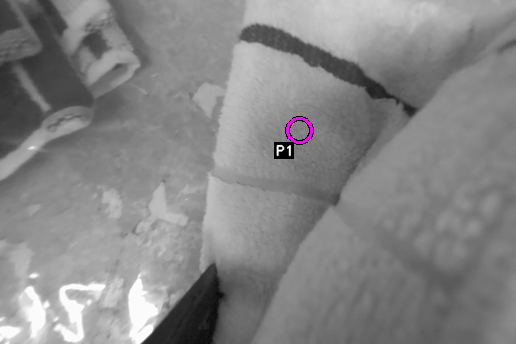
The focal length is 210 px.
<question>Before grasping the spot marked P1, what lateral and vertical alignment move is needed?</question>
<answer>0.003 m to the right, 0.058 m up</answer>
